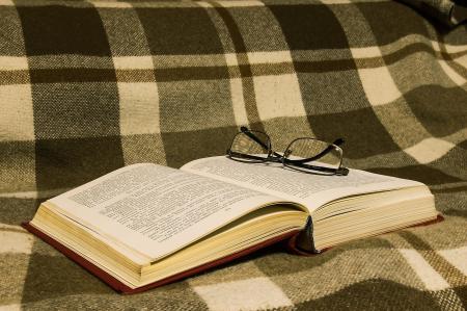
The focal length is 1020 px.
<question>How much does the book at pixel (217, 215) measure along its longest side?
A) 3.4 inches B) 5.1 inches C) 7.5 inches D) 11.0 inches</question>
<answer>D</answer>
<question>which of the eyeglass temple arm at pixel (320, 154) and the book at pixel (217, 215) does the camera see from farther away
A) the book B) the eyeglass temple arm</question>
<answer>B</answer>
<question>From where the camera stands, is the eyeglass frame at pixel (286, 153) or the red book cover at pixel (157, 283) closer?
A) the eyeglass frame B) the red book cover</question>
<answer>B</answer>
